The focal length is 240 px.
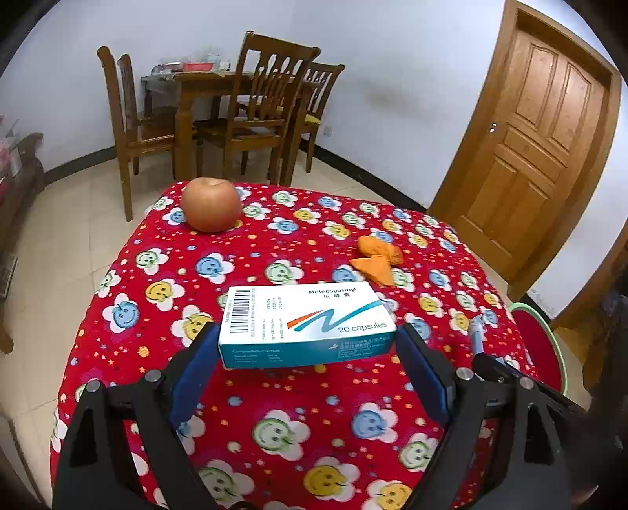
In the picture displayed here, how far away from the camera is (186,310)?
19.0cm

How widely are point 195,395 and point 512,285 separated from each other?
2017mm

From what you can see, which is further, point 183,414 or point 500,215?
point 500,215

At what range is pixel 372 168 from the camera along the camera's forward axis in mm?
1835

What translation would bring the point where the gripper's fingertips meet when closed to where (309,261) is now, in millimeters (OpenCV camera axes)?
(-2, -32, 144)

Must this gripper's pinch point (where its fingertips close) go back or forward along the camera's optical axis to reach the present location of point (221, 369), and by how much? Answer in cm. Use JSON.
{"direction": "forward", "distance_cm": 3.2}

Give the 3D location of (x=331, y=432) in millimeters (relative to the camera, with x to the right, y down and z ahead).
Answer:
(15, 127, 144)

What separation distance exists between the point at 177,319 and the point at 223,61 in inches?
76.88

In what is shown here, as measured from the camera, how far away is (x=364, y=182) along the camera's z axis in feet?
6.301

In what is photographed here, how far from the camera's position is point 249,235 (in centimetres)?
28.5

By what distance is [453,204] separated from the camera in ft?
5.311

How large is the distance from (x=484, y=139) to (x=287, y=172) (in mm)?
1453

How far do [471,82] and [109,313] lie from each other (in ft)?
6.241

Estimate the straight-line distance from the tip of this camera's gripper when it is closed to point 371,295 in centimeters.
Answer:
3.9

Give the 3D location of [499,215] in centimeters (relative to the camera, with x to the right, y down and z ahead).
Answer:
(139.6, -32.7, 136.8)

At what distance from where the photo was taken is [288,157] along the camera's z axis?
1437 millimetres

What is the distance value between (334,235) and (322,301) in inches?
8.01

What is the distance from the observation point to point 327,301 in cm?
13.1

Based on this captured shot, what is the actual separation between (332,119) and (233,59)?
1.049 meters

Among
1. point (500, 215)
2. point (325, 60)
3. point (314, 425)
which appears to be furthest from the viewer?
point (325, 60)

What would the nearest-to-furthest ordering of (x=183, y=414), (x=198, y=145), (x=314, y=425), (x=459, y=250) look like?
(x=183, y=414) → (x=314, y=425) → (x=459, y=250) → (x=198, y=145)

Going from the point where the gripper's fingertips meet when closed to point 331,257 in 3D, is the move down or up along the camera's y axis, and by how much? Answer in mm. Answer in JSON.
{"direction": "up", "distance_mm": 37}

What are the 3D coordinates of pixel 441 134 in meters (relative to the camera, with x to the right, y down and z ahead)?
(0.890, -0.857, 1.315)

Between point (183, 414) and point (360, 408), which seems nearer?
point (183, 414)

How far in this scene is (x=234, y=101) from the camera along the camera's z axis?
0.840 metres

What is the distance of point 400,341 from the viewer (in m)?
0.104

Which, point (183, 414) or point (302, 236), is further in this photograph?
point (302, 236)
